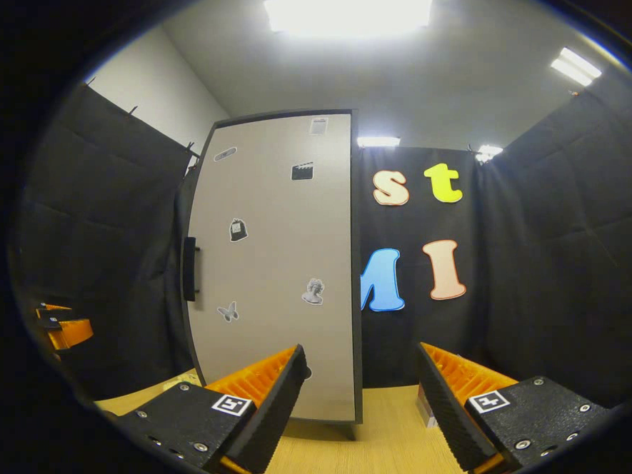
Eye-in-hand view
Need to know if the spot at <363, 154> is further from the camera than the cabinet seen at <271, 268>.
yes
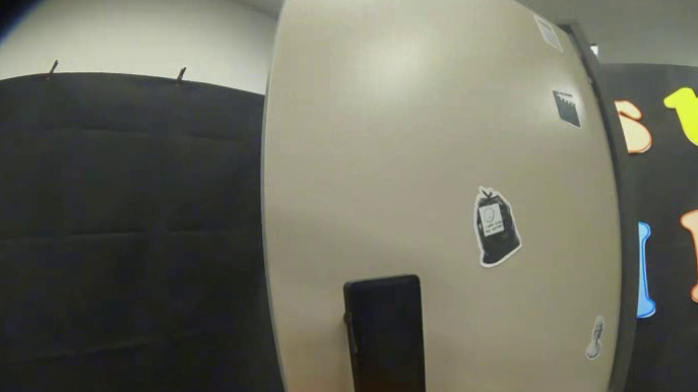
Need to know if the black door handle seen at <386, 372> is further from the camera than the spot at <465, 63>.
no
